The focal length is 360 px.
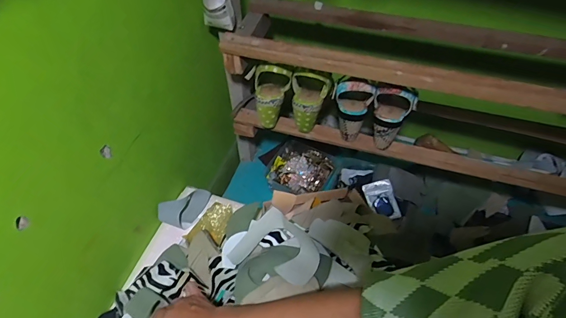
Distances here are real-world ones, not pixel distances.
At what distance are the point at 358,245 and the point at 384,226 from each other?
66mm

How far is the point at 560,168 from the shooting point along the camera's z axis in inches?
37.48

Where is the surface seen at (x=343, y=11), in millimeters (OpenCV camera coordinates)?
(128, -313, 755)

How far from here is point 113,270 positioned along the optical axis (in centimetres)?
65.2

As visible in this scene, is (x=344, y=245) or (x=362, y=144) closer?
(x=344, y=245)

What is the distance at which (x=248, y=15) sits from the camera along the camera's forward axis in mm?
822

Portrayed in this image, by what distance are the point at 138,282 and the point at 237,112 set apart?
0.42 m

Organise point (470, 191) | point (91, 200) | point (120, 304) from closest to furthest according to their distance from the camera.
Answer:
point (91, 200), point (120, 304), point (470, 191)

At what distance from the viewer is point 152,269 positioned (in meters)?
0.67

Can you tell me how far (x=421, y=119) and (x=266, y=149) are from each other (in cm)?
46.8

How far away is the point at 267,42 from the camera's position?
692 millimetres

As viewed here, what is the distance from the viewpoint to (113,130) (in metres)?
0.57

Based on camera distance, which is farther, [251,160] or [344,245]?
[251,160]

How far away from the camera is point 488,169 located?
28.94 inches

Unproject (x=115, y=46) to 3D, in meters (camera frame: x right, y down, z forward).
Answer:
(-0.253, -0.170, 0.539)

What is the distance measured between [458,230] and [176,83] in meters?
0.77

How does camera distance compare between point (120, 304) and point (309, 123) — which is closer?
point (120, 304)

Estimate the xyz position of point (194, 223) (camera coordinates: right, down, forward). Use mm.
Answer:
(-192, 140, 772)

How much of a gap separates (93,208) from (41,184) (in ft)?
0.38

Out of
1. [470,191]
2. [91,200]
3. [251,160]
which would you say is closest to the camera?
[91,200]

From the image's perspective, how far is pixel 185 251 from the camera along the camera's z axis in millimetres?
729

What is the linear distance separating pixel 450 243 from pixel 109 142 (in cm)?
79.9

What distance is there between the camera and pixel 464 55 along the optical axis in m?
0.92
